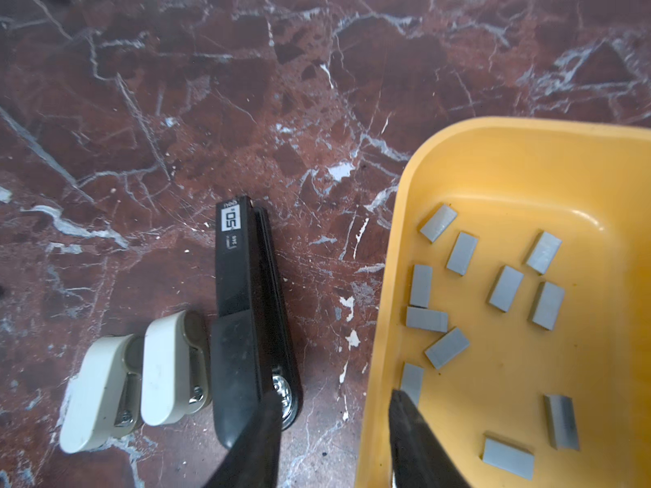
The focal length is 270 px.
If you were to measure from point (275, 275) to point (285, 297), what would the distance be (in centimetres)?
1.7

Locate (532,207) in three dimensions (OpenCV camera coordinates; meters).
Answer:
(0.147, -0.024, 0.191)

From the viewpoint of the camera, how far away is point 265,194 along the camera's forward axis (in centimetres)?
23.3

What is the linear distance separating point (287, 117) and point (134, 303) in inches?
7.72

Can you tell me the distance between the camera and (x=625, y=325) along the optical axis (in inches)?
6.48

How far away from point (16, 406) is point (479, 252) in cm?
37.5

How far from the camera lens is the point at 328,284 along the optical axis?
0.207m

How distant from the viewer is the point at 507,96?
221 millimetres

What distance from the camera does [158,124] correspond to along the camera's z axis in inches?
10.60

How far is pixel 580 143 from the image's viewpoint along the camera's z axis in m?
0.146

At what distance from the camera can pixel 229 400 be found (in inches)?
5.57

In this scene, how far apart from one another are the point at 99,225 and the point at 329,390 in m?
0.242

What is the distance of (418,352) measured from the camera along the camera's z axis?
183 millimetres

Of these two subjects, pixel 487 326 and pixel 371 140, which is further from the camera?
pixel 371 140

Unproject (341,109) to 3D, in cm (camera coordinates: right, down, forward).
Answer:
(1.4, -11.0, 24.1)

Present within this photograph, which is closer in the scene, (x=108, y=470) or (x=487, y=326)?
(x=487, y=326)

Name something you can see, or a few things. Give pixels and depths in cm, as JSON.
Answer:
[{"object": "yellow tray", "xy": [649, 253], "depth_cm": 16.1}, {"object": "black stapler", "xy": [243, 321], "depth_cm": 15.8}]

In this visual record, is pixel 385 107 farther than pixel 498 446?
Yes
